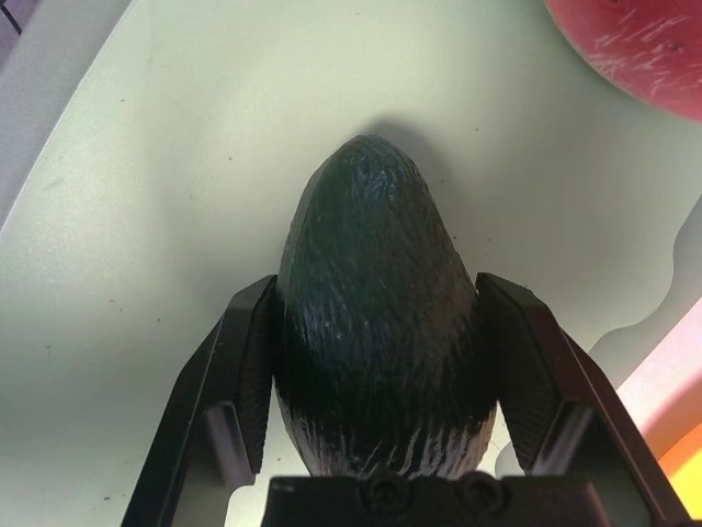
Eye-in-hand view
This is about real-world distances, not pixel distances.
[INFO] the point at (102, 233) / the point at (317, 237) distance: 7 centimeters
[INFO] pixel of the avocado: (377, 320)
